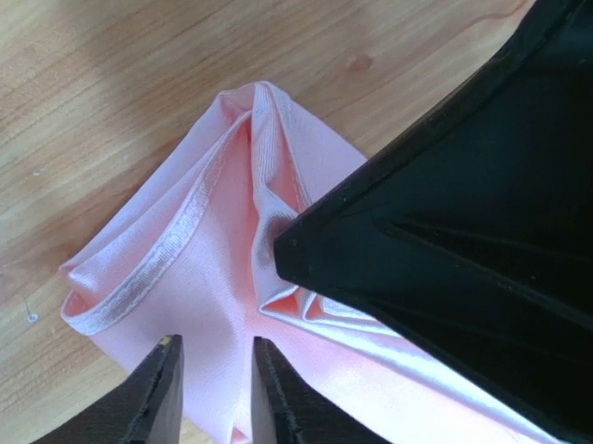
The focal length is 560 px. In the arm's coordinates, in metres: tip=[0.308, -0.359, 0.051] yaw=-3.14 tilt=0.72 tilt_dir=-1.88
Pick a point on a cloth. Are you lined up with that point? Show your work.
Cloth: at (171, 274)
Where the gripper would land if it went straight down: (196, 326)
Gap right in the image ≈ -0.007 m
Gap up in the image ≈ 0.017 m
Image right, in the arm's axes = (cos(yaw), sin(yaw)) = (cos(-3.14), sin(-3.14)) = (-1.000, -0.002)
Image up, in the arm's axes = (-sin(yaw), cos(yaw)) = (0.002, -1.000)
Move = gap right × image right + gap up × image up = -0.007 × (-1.000, -0.002) + 0.017 × (0.002, -1.000) = (0.007, -0.017) m
Goal = tip + move = (0.308, -0.359) + (0.007, -0.017) = (0.315, -0.376) m
Distance to move = √(0.007² + (-0.017)²) = 0.018 m
Lined up (within 0.02 m)? 0.018 < 0.02, so yes
